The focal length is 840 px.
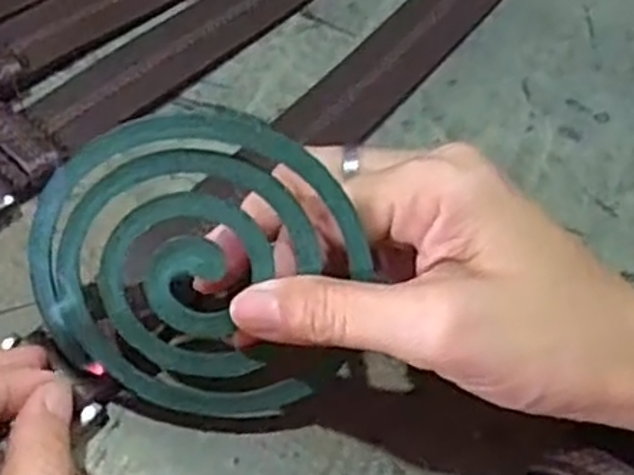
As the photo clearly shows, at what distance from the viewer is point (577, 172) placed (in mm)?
345

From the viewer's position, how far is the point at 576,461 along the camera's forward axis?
24.4 centimetres

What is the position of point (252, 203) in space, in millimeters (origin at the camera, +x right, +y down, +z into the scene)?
(-18, -9, 236)

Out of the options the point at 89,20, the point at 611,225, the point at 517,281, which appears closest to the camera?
the point at 517,281

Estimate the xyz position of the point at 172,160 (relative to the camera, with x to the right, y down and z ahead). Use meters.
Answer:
(-0.040, -0.021, 0.232)

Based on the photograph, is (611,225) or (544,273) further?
(611,225)

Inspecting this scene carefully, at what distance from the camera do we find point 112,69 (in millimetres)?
359

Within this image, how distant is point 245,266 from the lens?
9.52 inches

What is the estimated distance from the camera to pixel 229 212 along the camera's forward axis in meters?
0.238

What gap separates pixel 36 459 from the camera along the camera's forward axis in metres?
0.217

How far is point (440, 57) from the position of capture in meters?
0.379

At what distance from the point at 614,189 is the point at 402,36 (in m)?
0.115

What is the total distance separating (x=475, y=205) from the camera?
0.225 m

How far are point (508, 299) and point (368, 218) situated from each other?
0.144 ft

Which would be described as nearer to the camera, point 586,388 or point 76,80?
point 586,388

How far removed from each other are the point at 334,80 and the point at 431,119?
0.045 metres

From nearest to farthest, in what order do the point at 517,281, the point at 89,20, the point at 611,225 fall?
the point at 517,281 → the point at 611,225 → the point at 89,20

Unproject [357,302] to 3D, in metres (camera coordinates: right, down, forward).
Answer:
(0.010, 0.017, 0.222)

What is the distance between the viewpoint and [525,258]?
0.224 meters

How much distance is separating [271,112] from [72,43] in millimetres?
96

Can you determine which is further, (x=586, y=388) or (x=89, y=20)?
(x=89, y=20)

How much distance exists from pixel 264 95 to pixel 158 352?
148mm

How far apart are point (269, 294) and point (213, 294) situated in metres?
0.019
